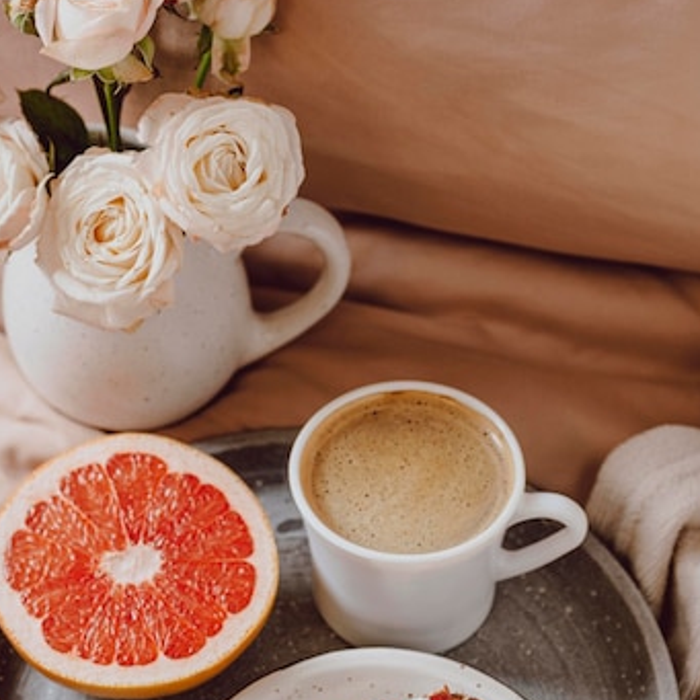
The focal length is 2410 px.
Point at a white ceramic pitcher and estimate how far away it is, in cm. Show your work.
Location: (167, 337)
Edges: (23, 374), (347, 276)
Span in pixels = sqrt((347 - 23)^2 + (374 - 276)^2) = 338 px
True span: about 15.0 cm
Distance = focal length * true span / span in pixels = 2410 * 15.0 / 338 = 107.0 cm
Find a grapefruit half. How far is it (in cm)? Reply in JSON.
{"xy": [132, 567], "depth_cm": 100.8}
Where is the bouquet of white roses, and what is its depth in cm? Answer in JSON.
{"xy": [111, 48], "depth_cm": 93.6}
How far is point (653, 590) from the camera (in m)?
1.043
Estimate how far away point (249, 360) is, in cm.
110.7
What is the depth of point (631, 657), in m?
1.031
